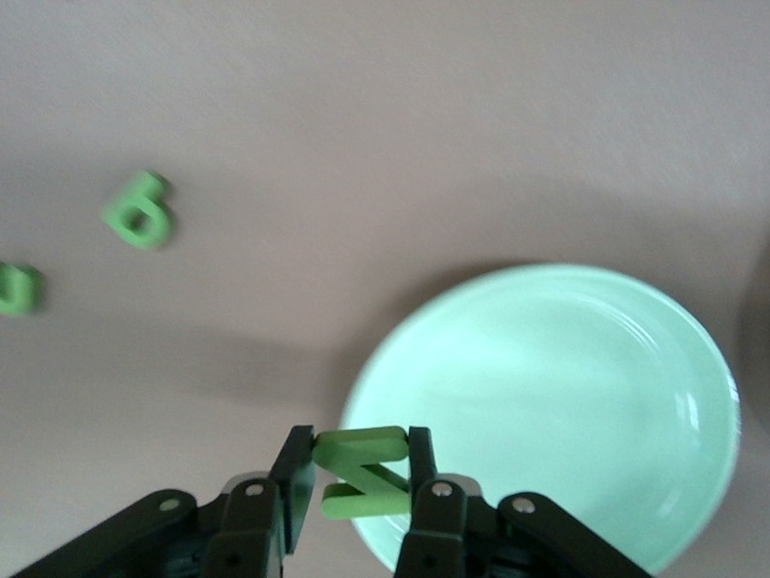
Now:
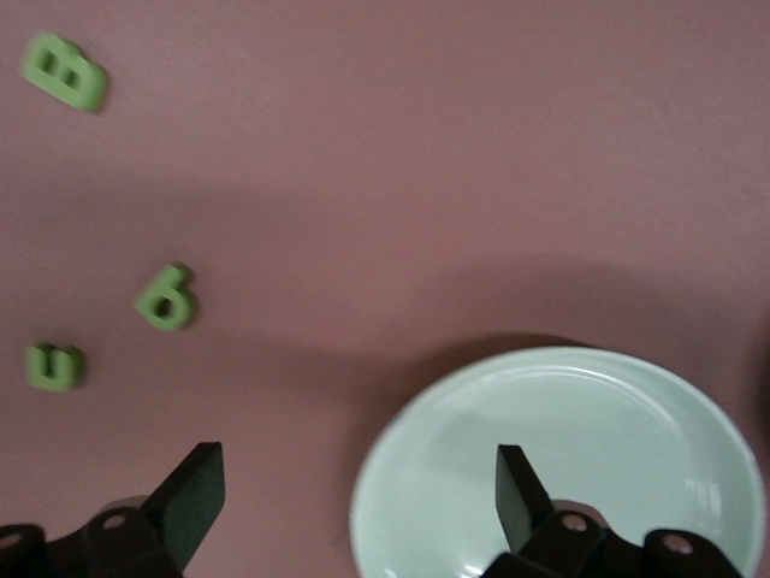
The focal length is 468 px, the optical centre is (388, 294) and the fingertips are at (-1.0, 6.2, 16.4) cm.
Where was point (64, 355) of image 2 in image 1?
[21, 276]
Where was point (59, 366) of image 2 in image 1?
[16, 288]
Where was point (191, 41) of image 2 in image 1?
out of view
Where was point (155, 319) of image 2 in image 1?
[128, 234]
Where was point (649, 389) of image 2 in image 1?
[639, 316]
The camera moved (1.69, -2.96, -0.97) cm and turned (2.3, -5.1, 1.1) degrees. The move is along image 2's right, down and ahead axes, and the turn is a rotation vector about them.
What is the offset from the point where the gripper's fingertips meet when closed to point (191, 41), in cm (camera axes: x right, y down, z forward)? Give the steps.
Match in image 1: out of view, so can't triangulate
Depth by eye ≈ 21.3 cm
Right of the camera ≈ -9.1 cm
Down from the camera ≈ -11.6 cm
From the fingertips = (right, down, depth) - fingertips = (-9.1, -11.6, 21.3) - (-1.0, 6.2, 16.4) = (-8.1, -17.8, 4.9) cm
Would closing now pinch that exact spot? no
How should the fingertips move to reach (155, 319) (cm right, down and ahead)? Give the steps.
Match in image 1: (128, 234)
Lens distortion: small
Corrected for the turn = (128, 234) rotated by (-2.3, 5.1, -1.1) degrees = (180, 260)
Disparity in y = 260 - 319 = -59 px
Pixels from centre = 260 - 294 = -34 px
Depth = (focal length × move down - pixels from centre × move ahead) / disparity = (468 × (-2.96) - (-34) × (-0.97)) / (-59) = (-1385.28 - 32.98) / (-59) = -1418.26 / (-59) = 24.0 cm
Right of the camera = (x - centre x) × depth / focal length = (155 - 388) × 24.0 / 468 = -11.9 cm
Down from the camera = (y - centre y) × depth / focal length = (319 - 294) × 24.0 / 468 = 1.3 cm
From the fingertips = (right, down, depth) - fingertips = (-11.9, 1.3, 24.0) - (-1.0, 6.2, 16.4) = (-10.9, -4.9, 7.6) cm
Would closing now pinch that exact spot? no
